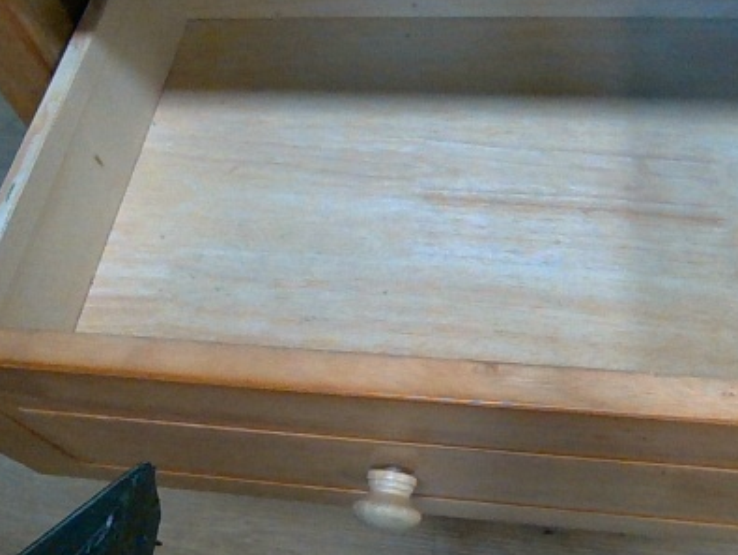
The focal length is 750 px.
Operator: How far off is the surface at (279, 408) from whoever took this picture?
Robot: about 0.226 m
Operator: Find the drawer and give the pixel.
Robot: (354, 387)
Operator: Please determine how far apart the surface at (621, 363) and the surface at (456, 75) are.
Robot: about 0.182 m
